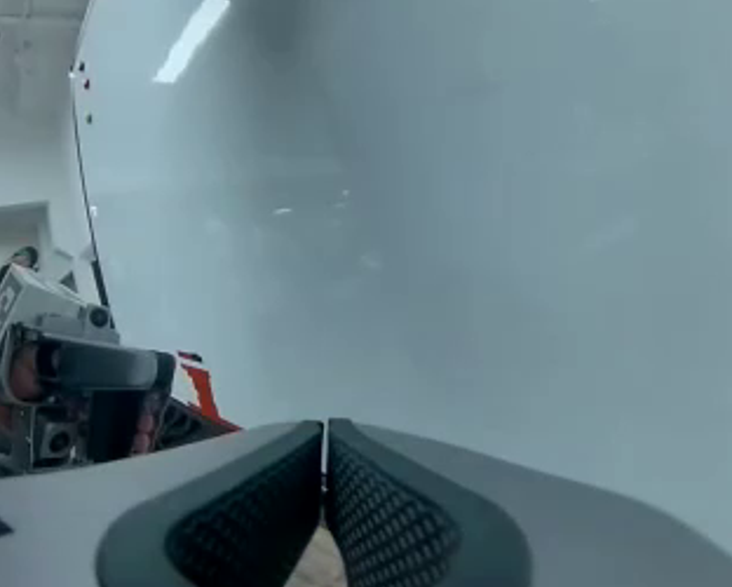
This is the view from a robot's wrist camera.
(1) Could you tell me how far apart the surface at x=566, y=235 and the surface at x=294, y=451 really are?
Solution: 15.4 centimeters.
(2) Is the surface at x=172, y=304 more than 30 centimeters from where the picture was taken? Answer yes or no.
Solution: Yes.
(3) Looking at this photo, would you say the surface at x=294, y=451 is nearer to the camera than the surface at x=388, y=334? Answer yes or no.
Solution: Yes.
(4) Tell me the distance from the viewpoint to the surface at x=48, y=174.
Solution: 238.2 centimeters.
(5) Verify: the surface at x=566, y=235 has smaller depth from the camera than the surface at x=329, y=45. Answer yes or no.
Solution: Yes.
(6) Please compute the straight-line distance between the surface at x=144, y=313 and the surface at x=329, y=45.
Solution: 57.0 centimeters.
